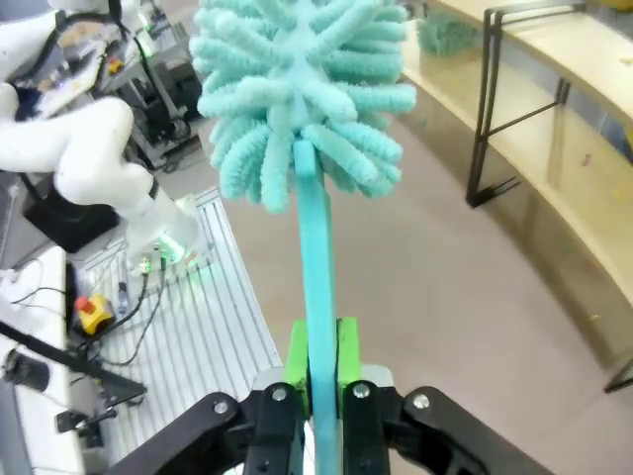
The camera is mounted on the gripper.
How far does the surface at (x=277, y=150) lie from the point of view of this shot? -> 9.8 cm
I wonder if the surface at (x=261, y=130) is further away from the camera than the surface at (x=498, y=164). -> No
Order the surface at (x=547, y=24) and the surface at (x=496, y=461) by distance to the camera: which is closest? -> The surface at (x=496, y=461)
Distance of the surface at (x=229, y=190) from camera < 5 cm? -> No
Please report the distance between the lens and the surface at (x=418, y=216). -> 61.0 cm
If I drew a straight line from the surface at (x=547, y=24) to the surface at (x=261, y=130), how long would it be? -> 42.7 cm
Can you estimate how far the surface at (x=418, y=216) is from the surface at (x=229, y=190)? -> 54.0 cm
